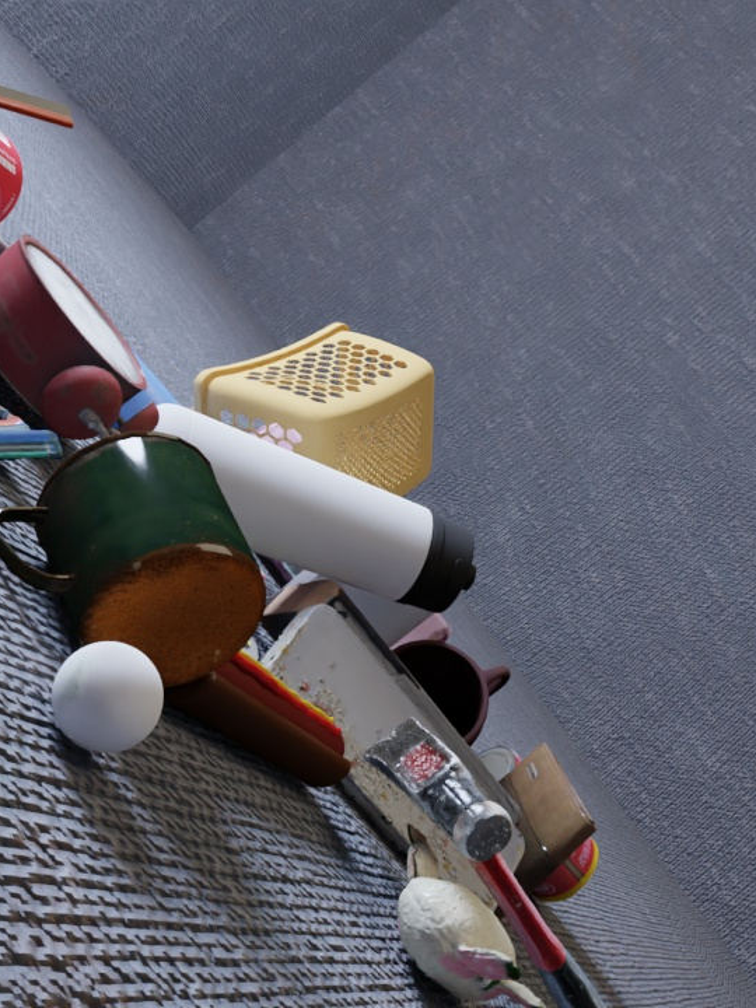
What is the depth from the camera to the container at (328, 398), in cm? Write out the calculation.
Opposite edges: (197, 374), (430, 471)
Actual size across the view ~ 19.2 cm
Apparent size = sqrt((430 - 197)**2 + (471 - 374)**2) = 252 px
Focal length ~ 1280 px
Depth = focal length * actual size / apparent size = 1280 * 19.2 / 252 = 97.5 cm
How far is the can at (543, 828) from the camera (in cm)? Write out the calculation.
Opposite edges: (504, 747), (553, 902)
Actual size across the view ~ 13.0 cm
Apparent size = sqrt((553 - 504)**2 + (902 - 747)**2) = 163 px
Depth = focal length * actual size / apparent size = 1280 * 13.0 / 163 = 102.1 cm
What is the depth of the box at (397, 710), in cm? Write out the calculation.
Opposite edges: (279, 634), (497, 902)
Actual size across the view ~ 21.9 cm
Apparent size = sqrt((497 - 279)**2 + (902 - 634)**2) = 345 px
Depth = focal length * actual size / apparent size = 1280 * 21.9 / 345 = 81.3 cm
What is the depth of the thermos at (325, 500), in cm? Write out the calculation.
Opposite edges: (135, 425), (475, 569)
Actual size across the view ~ 23.7 cm
Apparent size = sqrt((475 - 135)**2 + (569 - 425)**2) = 369 px
Depth = focal length * actual size / apparent size = 1280 * 23.7 / 369 = 82.2 cm
